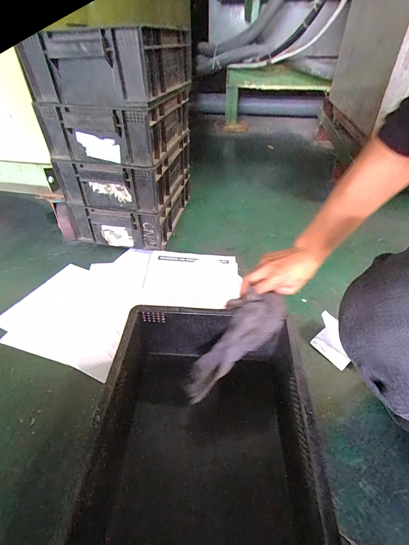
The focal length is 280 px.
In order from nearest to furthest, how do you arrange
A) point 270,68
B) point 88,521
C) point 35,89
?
1. point 88,521
2. point 35,89
3. point 270,68

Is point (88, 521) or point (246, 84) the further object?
point (246, 84)

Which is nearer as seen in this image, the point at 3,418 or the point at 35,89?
the point at 3,418

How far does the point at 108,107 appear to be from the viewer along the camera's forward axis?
20.32 inches

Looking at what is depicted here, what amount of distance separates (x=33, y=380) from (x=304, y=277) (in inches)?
18.90

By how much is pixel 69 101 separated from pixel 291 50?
1.450m

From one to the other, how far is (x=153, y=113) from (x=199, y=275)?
362mm

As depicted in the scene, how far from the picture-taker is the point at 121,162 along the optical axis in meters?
0.600

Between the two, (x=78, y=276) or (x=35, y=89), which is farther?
(x=78, y=276)

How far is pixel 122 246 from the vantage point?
0.756 meters

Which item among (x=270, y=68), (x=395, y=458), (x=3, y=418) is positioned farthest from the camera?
(x=270, y=68)

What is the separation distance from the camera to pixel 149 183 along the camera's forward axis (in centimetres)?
62.3

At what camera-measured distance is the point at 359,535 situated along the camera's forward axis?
0.325 metres

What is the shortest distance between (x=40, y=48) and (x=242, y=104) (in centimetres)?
169.1

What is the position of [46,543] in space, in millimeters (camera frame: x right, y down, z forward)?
(-183, 314, 323)

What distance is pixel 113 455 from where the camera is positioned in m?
0.382

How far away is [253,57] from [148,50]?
1.483 metres

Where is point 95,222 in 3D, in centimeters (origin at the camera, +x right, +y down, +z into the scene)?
(-27.2, -12.3, 69.3)

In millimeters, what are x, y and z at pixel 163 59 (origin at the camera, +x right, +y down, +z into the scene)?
(-89, -463, 604)

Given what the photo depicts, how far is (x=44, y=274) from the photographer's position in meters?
0.718

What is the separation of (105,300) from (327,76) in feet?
6.026

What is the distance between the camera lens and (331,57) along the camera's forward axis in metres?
1.540

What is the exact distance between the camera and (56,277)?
2.198 ft
